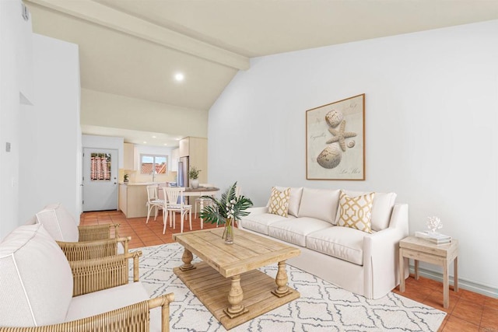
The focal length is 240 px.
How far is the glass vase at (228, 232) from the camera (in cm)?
255.5
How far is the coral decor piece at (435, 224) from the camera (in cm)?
254.7
